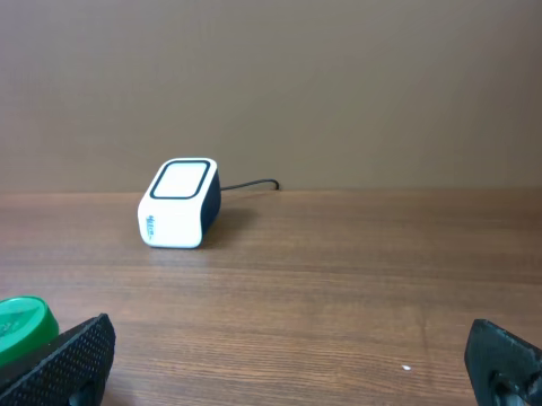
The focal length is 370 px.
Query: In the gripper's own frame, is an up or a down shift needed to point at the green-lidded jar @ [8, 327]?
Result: Shift down.
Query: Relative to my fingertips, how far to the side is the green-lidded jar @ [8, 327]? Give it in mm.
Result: Around 197 mm to the left.
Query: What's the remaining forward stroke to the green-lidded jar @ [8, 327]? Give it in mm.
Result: Still 120 mm.
